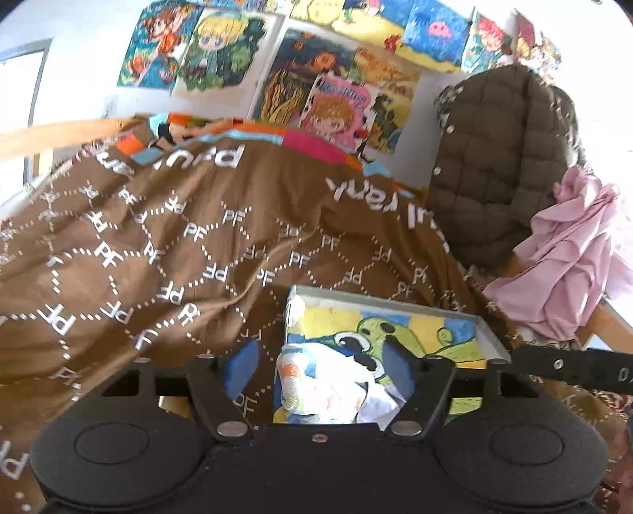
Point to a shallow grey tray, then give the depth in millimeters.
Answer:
[380,301], 463 millimeters

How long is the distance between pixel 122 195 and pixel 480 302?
669 mm

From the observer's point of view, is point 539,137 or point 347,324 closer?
point 347,324

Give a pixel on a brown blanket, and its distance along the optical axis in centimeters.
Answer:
(158, 253), 35.3 centimeters

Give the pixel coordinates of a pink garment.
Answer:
(570, 261)

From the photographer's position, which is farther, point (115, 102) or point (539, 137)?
point (115, 102)

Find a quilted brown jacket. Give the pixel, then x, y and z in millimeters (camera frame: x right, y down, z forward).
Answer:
[499, 166], at (485, -285, 657)

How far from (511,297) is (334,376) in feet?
1.423

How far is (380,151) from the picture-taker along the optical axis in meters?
1.017

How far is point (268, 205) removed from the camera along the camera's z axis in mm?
500

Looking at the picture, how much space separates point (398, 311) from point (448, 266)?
180 mm

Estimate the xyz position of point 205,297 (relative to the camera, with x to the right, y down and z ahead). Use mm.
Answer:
(-143, 31, 348)

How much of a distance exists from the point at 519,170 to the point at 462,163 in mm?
172

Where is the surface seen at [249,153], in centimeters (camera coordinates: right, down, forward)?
(-14.3, -24.3, 55.9)

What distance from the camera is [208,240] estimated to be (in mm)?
408

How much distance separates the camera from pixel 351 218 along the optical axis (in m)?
0.553

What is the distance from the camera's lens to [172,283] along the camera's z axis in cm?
33.1

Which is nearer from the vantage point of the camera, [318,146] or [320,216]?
[320,216]

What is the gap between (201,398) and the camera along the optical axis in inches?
2.78

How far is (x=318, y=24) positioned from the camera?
2.499ft

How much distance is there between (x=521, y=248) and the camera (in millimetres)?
571
